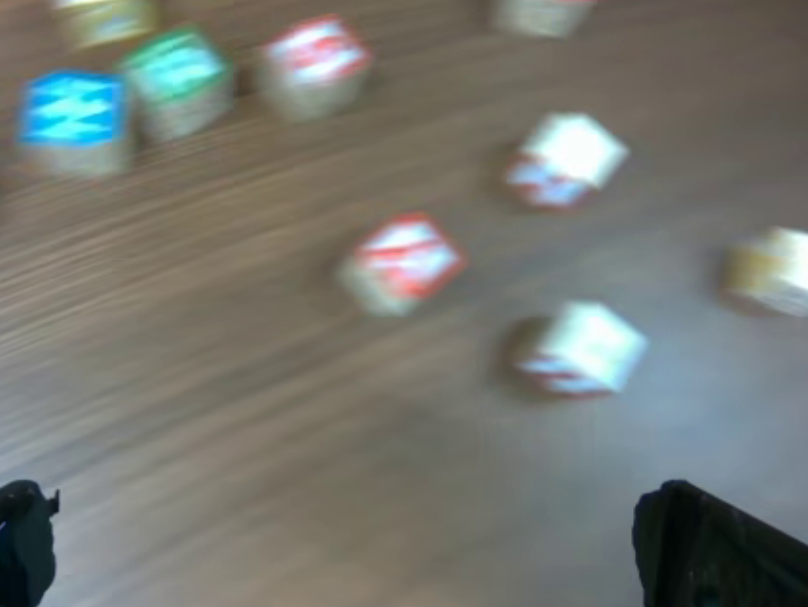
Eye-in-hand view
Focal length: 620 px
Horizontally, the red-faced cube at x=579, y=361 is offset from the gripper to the right.
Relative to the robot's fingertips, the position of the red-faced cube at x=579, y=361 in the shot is higher.
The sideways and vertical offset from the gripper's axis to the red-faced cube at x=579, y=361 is 94mm to the right and 66mm down.
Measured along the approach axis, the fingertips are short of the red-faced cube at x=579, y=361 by 149mm.
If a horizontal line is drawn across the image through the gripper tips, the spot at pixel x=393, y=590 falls below it.
